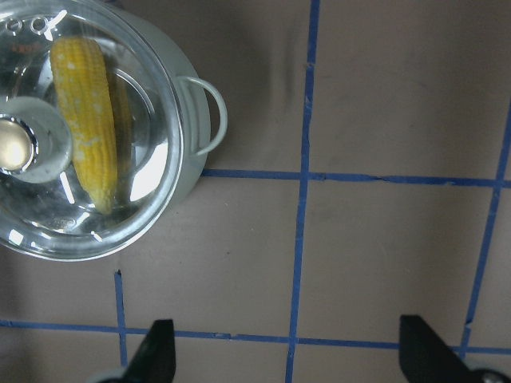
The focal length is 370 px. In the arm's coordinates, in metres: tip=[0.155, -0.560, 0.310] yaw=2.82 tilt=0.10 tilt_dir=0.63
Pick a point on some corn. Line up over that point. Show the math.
Corn: at (77, 60)
Spot straight below the gripper: (280, 190)
Offset right in the image: about -0.190 m
Offset up in the image: about 0.146 m
Image right, in the arm's axes = (cos(yaw), sin(yaw)) = (cos(2.82), sin(2.82)) = (-0.949, 0.316)
Image up, in the arm's axes = (-sin(yaw), cos(yaw)) = (-0.316, -0.949)
Move = offset right * image right + offset up * image up = -0.190 * (-0.949, 0.316) + 0.146 * (-0.316, -0.949) = (0.134, -0.199) m
Goal = tip + move = (0.155, -0.560) + (0.134, -0.199) = (0.289, -0.759) m
Distance to move = sqrt(0.134^2 + (-0.199)^2) = 0.240 m
Already lined up (within 0.02 m)? 0.240 >= 0.02, so no
